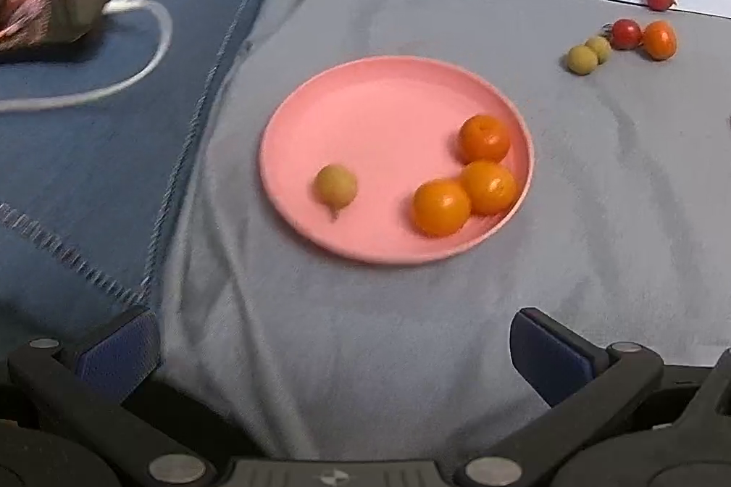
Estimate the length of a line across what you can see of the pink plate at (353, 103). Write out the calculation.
True span ≈ 19.7 cm
Opposite edges: (258, 161), (532, 161)
Apparent span = 532 - 258 = 274 px
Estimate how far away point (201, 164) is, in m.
0.387
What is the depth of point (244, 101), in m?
0.433
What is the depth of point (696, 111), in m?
0.411
